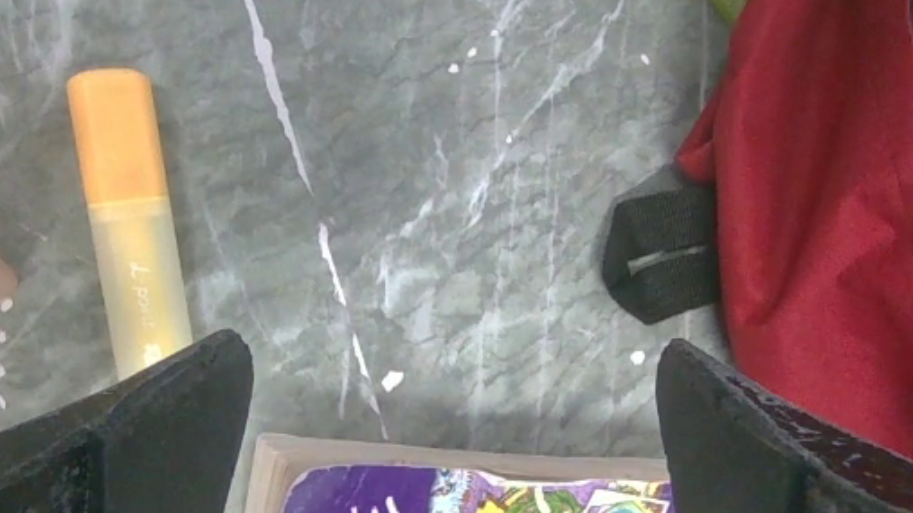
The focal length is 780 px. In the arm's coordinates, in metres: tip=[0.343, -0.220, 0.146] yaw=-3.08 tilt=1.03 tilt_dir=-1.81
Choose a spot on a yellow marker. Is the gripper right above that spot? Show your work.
Yellow marker: at (110, 101)
Where the gripper would land: (290, 326)
Gap right in the image: about -0.061 m
Gap up in the image: about 0.068 m
Image right, in the arm's axes = (cos(yaw), sin(yaw)) = (cos(-3.08), sin(-3.08)) = (-0.998, -0.062)
Image up, in the arm's axes = (-sin(yaw), cos(yaw)) = (0.062, -0.998)
Move = gap right * image right + gap up * image up = -0.061 * (-0.998, -0.062) + 0.068 * (0.062, -0.998) = (0.065, -0.064) m
Target = tip + move = (0.343, -0.220) + (0.065, -0.064) = (0.408, -0.284) m
Length of the move = sqrt(0.065^2 + (-0.064)^2) = 0.091 m
Lined up (within 0.02 m)? 0.091 >= 0.02, so no
